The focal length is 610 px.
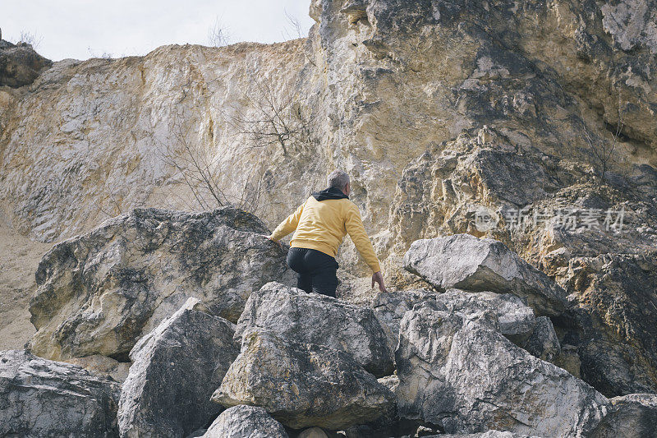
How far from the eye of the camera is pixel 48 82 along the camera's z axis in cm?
1384

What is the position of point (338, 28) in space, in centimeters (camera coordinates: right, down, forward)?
(16, -294, 938)

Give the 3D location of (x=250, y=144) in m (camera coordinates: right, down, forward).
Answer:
(-1.39, -1.34, 10.87)

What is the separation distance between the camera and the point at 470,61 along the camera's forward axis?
309 inches

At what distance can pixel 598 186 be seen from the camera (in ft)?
21.1

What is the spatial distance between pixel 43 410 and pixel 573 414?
11.2ft

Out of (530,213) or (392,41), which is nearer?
(530,213)

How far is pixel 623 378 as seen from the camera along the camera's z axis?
4836 mm

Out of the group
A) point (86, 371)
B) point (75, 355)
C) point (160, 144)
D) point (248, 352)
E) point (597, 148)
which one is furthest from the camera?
point (160, 144)

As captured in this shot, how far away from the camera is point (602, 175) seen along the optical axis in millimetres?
6672

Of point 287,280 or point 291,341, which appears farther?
point 287,280

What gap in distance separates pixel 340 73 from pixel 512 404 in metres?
6.27

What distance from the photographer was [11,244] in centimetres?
1184

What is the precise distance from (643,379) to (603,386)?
12.1 inches

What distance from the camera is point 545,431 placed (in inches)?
147

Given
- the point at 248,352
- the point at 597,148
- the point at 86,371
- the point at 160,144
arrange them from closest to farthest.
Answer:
the point at 248,352 → the point at 86,371 → the point at 597,148 → the point at 160,144

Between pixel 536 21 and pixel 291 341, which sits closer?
pixel 291 341

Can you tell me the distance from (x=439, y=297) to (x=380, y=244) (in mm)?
2235

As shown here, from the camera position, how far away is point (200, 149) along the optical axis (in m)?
12.0

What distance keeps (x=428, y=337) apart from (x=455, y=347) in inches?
9.1

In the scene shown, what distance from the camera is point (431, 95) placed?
7.94 metres

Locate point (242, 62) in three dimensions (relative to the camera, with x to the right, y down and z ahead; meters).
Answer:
(-1.75, -3.19, 12.41)

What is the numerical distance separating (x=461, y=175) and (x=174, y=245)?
10.3 feet
